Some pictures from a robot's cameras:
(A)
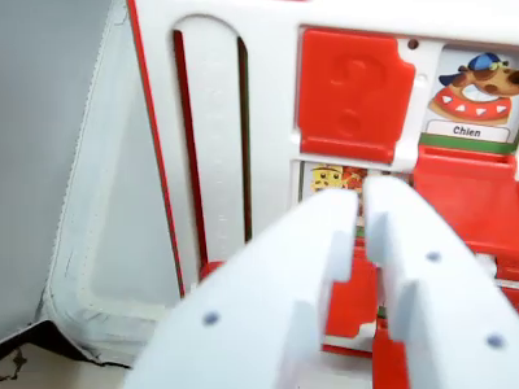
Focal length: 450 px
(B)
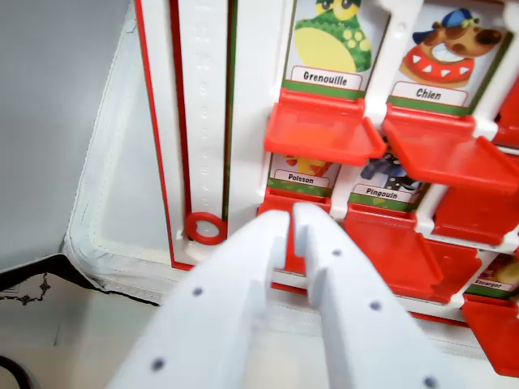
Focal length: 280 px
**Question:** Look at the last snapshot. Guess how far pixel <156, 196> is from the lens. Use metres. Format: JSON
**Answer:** {"value_m": 0.164}

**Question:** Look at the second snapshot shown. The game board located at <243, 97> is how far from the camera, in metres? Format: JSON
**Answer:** {"value_m": 0.088}

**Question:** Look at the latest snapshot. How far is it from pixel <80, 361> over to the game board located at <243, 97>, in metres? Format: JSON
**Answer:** {"value_m": 0.177}

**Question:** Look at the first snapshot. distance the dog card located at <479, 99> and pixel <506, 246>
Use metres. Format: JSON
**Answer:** {"value_m": 0.040}

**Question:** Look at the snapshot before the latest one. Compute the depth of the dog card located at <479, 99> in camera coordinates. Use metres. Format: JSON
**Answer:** {"value_m": 0.109}

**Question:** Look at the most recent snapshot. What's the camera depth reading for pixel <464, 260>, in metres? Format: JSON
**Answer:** {"value_m": 0.112}

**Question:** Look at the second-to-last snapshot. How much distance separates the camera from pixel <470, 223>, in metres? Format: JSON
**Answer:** {"value_m": 0.095}

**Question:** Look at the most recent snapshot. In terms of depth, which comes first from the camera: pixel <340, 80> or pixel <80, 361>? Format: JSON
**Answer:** {"value": "pixel <340, 80>"}

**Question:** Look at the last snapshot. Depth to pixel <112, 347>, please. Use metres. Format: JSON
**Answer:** {"value_m": 0.161}

